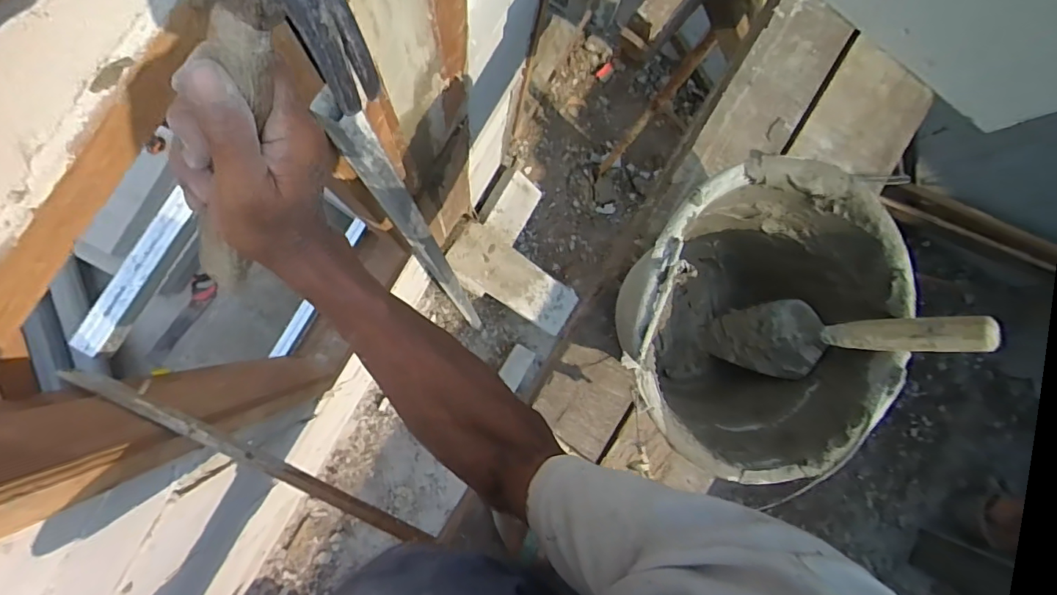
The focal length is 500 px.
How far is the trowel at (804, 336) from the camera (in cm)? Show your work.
Edge pixels: (710, 323), (997, 348)
Real size ≈ 29.9 cm
Size in the image = √((997 − 710)² + (348 − 323)²) = 288 px
Distance = focal length × real size ÷ size in the image = 500 × 29.9 ÷ 288 = 51.9 cm
